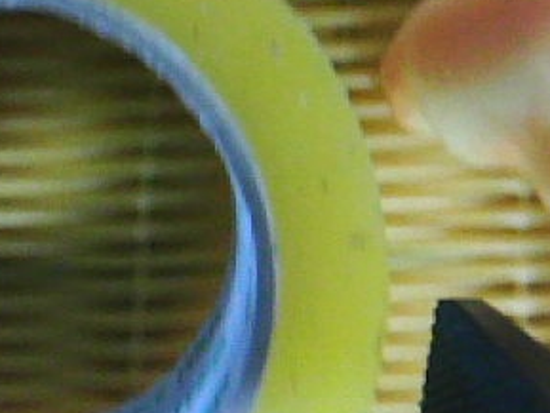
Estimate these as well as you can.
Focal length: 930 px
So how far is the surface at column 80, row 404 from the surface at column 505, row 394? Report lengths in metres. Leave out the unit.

0.095

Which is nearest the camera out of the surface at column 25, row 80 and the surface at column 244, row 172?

surface at column 244, row 172

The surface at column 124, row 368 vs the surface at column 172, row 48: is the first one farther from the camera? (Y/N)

Y

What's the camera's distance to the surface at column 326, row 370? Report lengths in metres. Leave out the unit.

0.126

